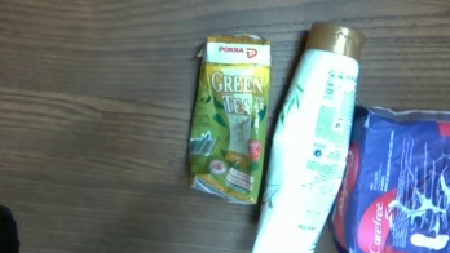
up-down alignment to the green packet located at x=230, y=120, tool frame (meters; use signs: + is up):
-0.11
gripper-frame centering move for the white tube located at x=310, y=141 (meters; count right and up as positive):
[0.07, -0.13]
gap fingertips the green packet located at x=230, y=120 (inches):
10
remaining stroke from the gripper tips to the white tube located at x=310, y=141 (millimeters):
227
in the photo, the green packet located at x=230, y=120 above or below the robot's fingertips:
above
